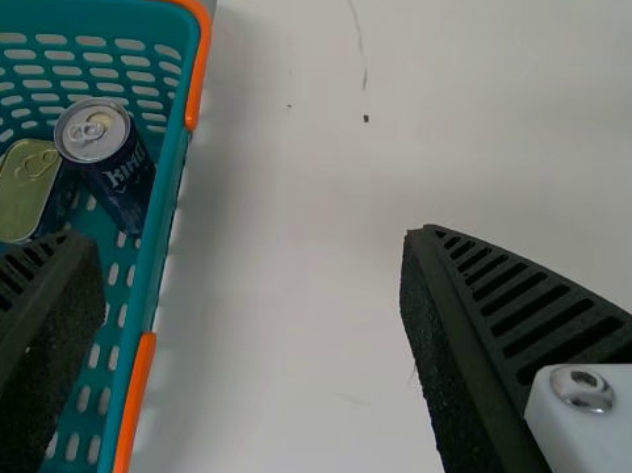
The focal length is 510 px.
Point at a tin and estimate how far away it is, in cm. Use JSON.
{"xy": [97, 141], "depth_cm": 36.1}
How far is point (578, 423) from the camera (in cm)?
6.2
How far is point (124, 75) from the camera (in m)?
0.452
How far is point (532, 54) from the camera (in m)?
0.409
